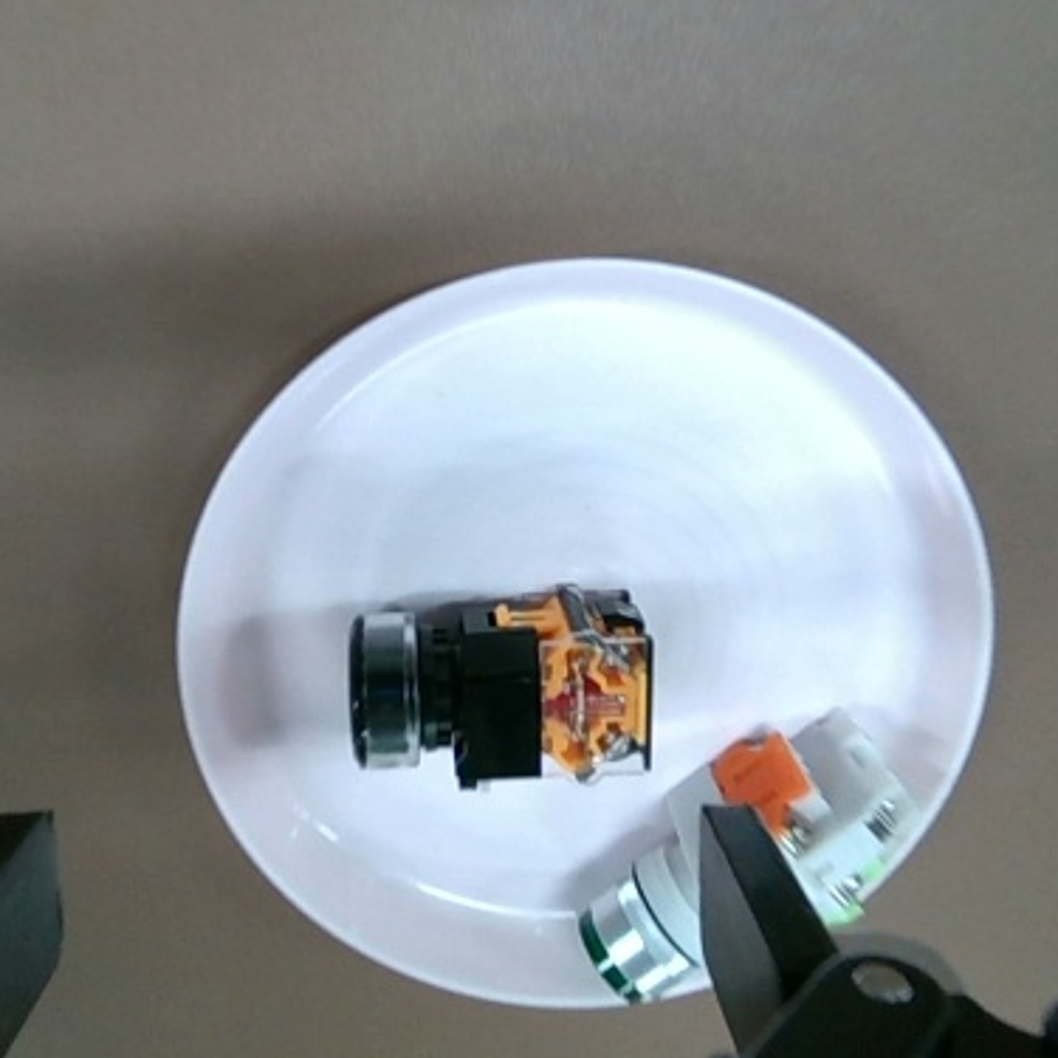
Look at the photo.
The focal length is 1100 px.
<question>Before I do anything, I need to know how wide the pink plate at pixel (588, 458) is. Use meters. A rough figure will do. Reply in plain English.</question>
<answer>For the pink plate at pixel (588, 458), the width is 0.19 m.</answer>
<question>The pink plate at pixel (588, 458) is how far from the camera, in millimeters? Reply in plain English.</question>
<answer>Along the camera's viewing axis, the pink plate at pixel (588, 458) is 255 mm out.</answer>
